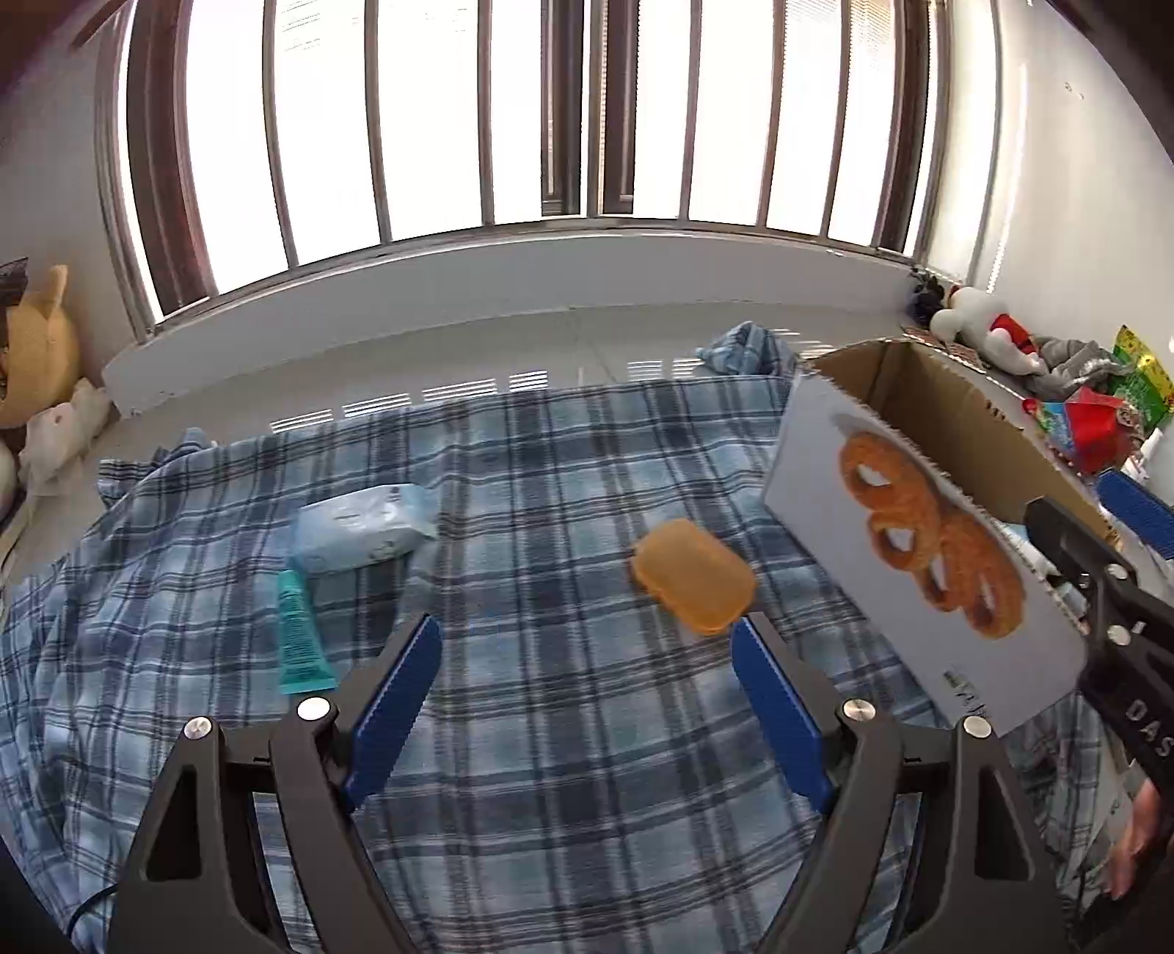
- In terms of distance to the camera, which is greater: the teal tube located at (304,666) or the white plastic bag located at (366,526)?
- The white plastic bag.
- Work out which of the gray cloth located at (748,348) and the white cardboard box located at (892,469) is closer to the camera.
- The white cardboard box.
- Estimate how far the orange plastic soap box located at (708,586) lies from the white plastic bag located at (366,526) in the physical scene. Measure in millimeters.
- Roughly 177 mm.
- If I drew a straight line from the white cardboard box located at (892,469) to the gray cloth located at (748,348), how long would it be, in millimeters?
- Roughly 221 mm.
